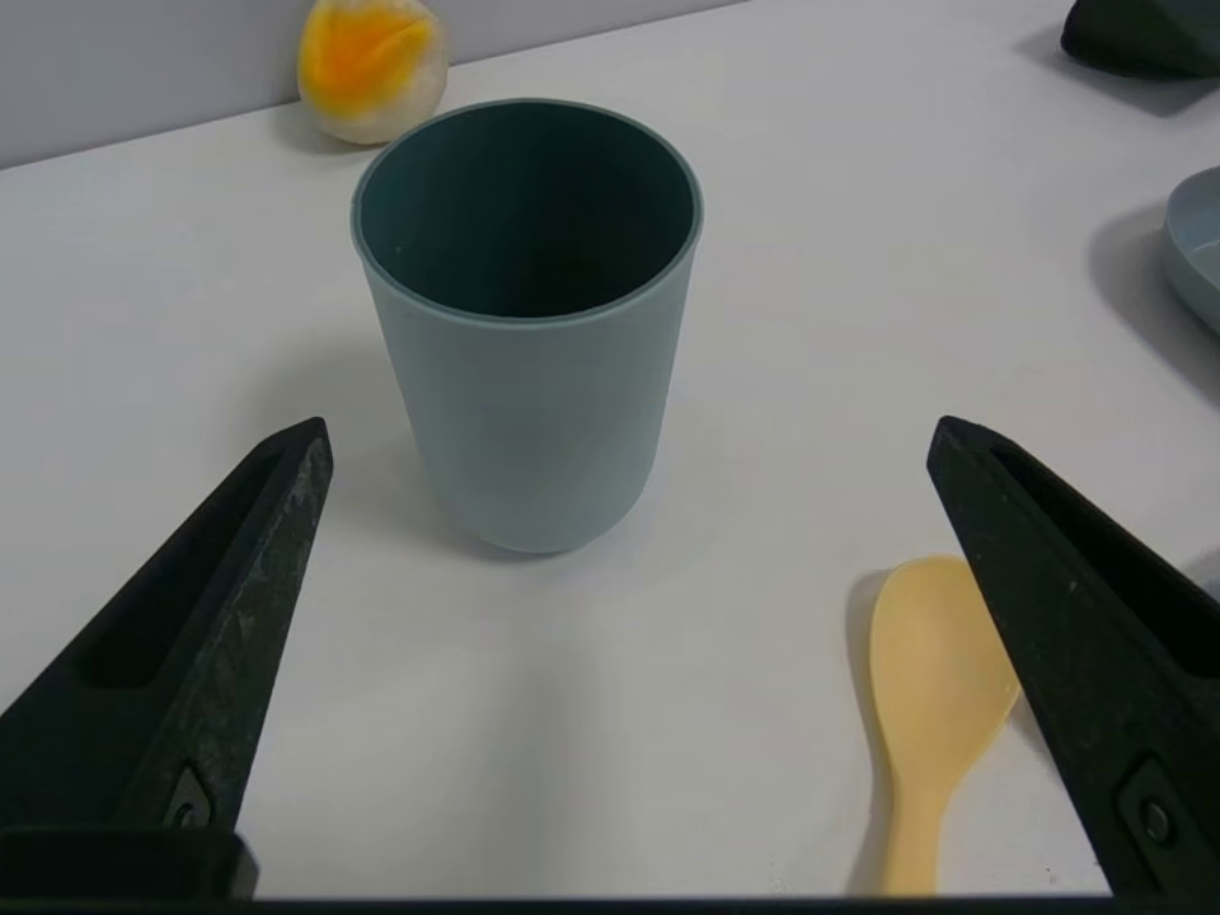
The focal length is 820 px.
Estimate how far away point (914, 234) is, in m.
0.32
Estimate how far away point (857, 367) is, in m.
0.28
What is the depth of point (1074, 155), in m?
0.35
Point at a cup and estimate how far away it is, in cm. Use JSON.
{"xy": [525, 201], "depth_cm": 20.6}
